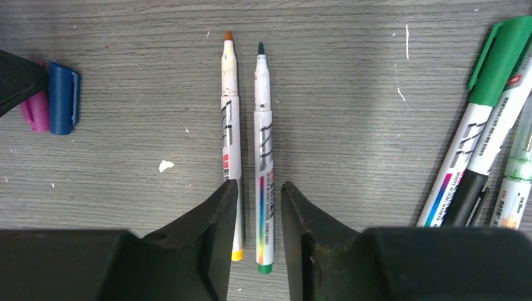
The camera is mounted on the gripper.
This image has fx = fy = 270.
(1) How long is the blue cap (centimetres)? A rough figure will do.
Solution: 4 cm
